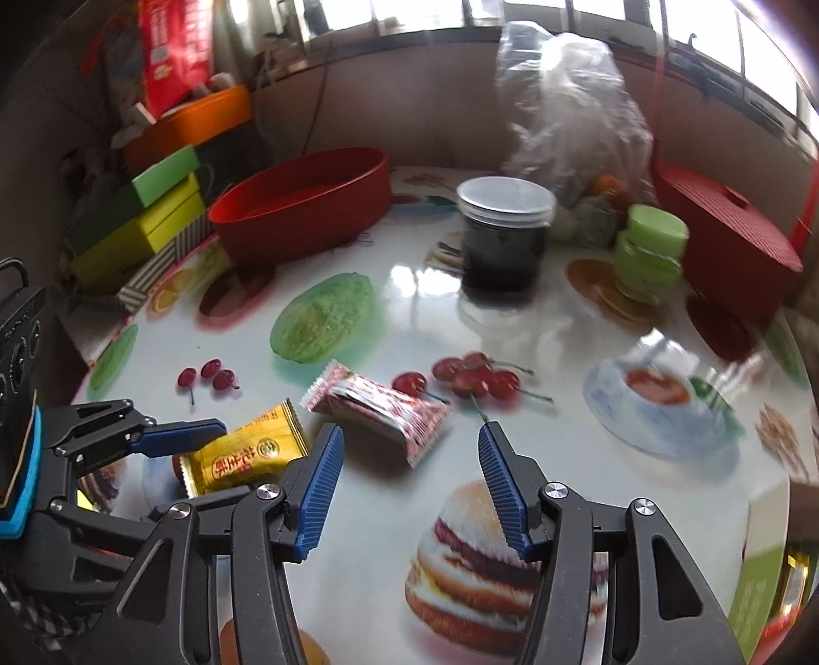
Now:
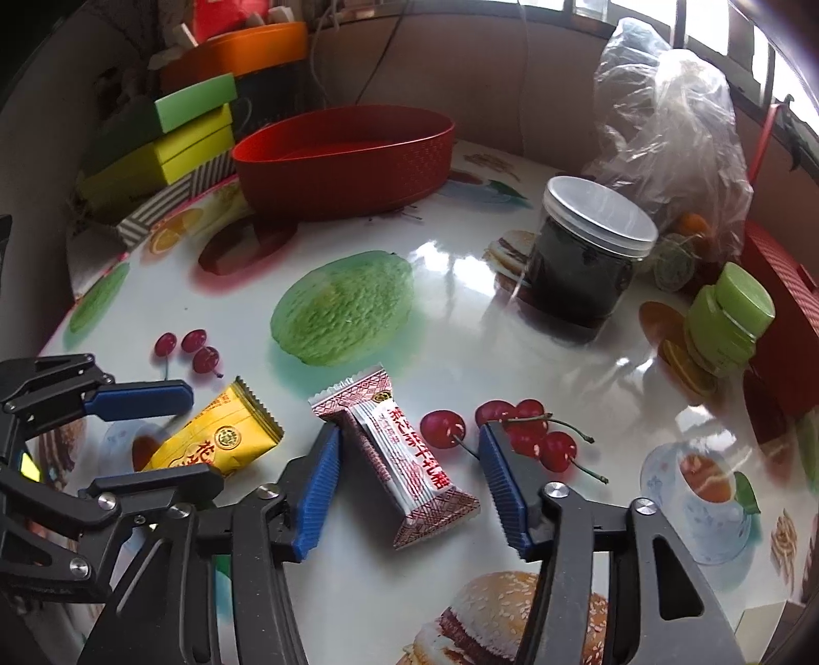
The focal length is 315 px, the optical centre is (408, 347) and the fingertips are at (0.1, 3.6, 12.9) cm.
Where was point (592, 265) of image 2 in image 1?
[507, 242]
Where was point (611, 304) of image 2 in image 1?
[533, 269]
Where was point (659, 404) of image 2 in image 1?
[597, 337]
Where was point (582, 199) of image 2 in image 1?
[485, 193]
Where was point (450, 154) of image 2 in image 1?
[389, 182]
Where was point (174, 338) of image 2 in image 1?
[193, 371]
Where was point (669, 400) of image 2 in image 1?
[606, 332]
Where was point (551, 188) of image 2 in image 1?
[460, 192]
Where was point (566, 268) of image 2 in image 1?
[489, 250]
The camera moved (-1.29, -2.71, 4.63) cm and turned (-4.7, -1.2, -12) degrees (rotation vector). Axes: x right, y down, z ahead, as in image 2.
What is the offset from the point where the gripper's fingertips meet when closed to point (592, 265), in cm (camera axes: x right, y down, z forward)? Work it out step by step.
Same point in image 1: (507, 242)
Lens distortion: too large to triangulate
Estimated depth ≈ 14.3 cm
Right of the camera ≈ 9.8 cm
Down from the camera ≈ -4.4 cm
From the fingertips = (right, down, depth) - fingertips = (9.8, -4.4, 14.3) - (0.1, 3.6, 12.9) = (9.7, -8.0, 1.4) cm
Would closing now pinch that exact spot? no
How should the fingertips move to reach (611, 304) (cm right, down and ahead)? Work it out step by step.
Same point in image 1: (533, 269)
Lens distortion: too large to triangulate
Estimated depth ≈ 15.8 cm
Right of the camera ≈ 12.1 cm
Down from the camera ≈ -2.6 cm
From the fingertips = (right, down, depth) - fingertips = (12.1, -2.6, 15.8) - (0.1, 3.6, 12.9) = (12.0, -6.2, 2.9) cm
Would closing now pinch that exact spot? no
